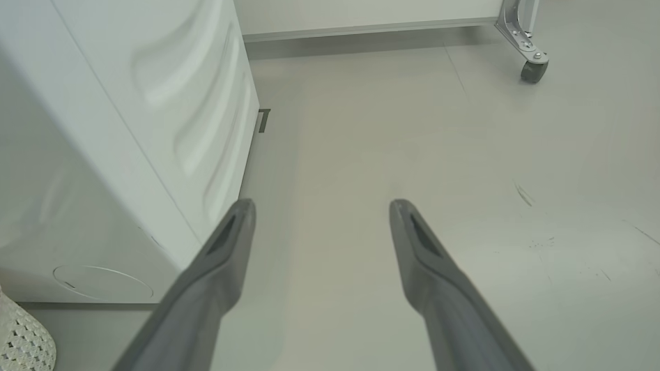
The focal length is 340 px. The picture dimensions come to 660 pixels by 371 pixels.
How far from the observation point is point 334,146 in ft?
2.332

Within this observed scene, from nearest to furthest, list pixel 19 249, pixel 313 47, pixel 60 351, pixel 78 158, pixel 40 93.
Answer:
pixel 40 93
pixel 78 158
pixel 19 249
pixel 60 351
pixel 313 47

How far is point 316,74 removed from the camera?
91.9 cm

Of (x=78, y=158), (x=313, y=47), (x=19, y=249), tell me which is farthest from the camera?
(x=313, y=47)

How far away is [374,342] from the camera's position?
43.0 centimetres

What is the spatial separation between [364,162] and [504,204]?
252mm

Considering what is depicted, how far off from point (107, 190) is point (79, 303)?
0.338 m

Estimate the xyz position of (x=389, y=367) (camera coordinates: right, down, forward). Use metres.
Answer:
(0.071, 0.221, 0.408)

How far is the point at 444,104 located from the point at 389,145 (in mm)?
183

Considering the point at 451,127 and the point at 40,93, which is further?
the point at 451,127

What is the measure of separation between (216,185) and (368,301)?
273 mm

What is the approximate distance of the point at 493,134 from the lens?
697mm

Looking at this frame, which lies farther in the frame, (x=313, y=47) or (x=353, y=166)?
(x=313, y=47)

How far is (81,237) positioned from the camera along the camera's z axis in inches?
12.50

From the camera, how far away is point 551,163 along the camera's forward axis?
629 mm

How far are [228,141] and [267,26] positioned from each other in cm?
48.9

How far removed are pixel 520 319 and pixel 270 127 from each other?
1.931 feet

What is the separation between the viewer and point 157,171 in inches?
12.98

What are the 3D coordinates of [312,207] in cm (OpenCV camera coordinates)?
(-3.3, 3.8, 59.5)

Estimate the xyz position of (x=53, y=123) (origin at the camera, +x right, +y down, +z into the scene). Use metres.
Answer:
(-0.187, -0.043, 0.218)

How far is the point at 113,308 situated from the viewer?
47.2 centimetres

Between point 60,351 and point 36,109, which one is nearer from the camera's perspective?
point 36,109

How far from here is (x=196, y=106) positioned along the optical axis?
1.447 feet
